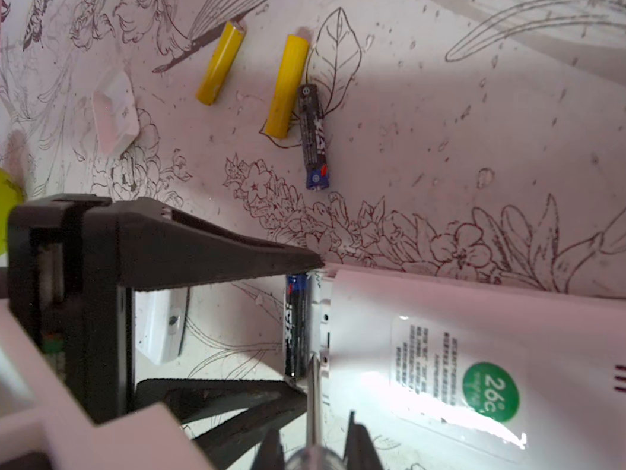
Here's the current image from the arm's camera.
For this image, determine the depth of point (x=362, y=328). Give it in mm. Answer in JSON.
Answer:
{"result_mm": 147}
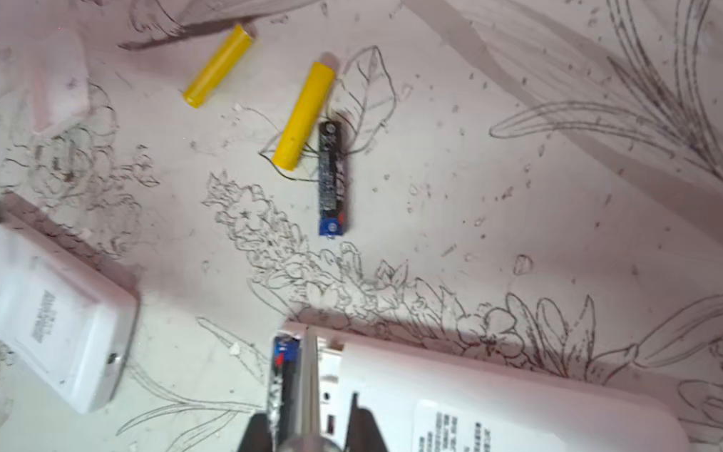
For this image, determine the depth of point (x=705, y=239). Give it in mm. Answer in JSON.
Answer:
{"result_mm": 150}
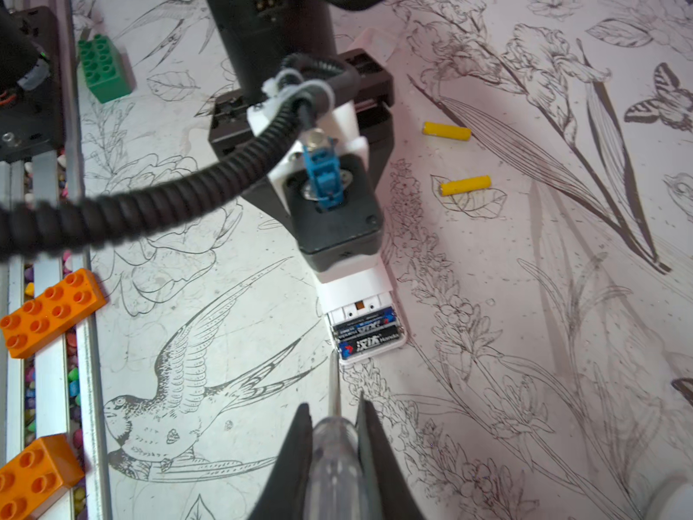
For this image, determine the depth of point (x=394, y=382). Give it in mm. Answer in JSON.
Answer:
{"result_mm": 210}
